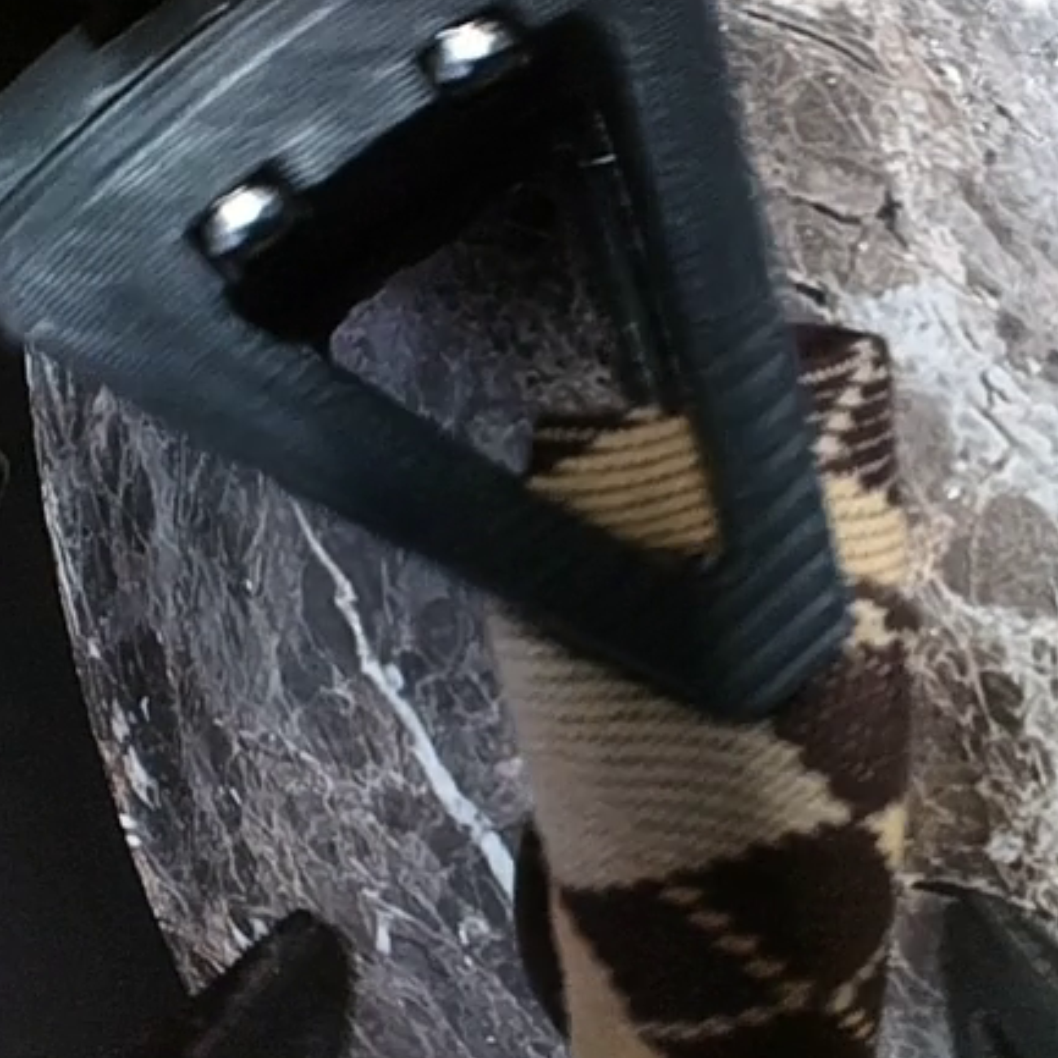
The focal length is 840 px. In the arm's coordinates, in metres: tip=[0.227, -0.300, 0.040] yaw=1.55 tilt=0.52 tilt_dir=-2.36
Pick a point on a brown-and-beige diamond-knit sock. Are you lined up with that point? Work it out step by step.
Brown-and-beige diamond-knit sock: pixel (712, 861)
Spot straight below the gripper: (650, 956)
Error right in the image ≈ 0.012 m
Error up in the image ≈ 0.022 m
Image right, in the arm's axes = (cos(yaw), sin(yaw)) = (cos(1.55), sin(1.55)) = (0.021, 1.000)
Image up, in the arm's axes = (-sin(yaw), cos(yaw)) = (-1.000, 0.021)
Move = error right × image right + error up × image up = 0.012 × (0.021, 1.000) + 0.022 × (-1.000, 0.021) = (-0.022, 0.012) m
Goal = tip + move = (0.227, -0.300) + (-0.022, 0.012) = (0.205, -0.288) m
Distance to move = √((-0.022)² + 0.012²) = 0.025 m
Lined up (within 0.02 m)? 0.025 ≥ 0.02, so no
